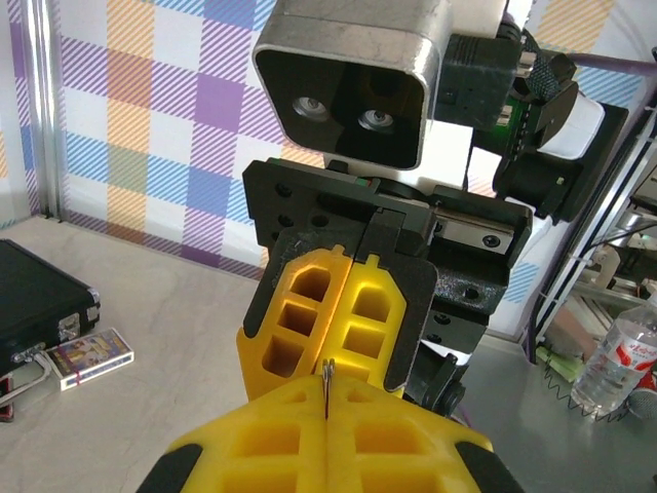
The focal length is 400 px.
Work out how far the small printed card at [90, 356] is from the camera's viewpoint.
Maybe 20.1 in.

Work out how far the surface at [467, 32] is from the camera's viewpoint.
Maybe 3.7 in.

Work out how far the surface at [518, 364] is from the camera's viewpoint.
Maybe 29.2 in.

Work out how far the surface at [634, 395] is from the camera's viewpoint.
Maybe 26.6 in.

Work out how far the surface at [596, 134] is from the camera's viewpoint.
Maybe 15.1 in.

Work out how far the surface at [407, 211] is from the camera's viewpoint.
Maybe 5.3 in.

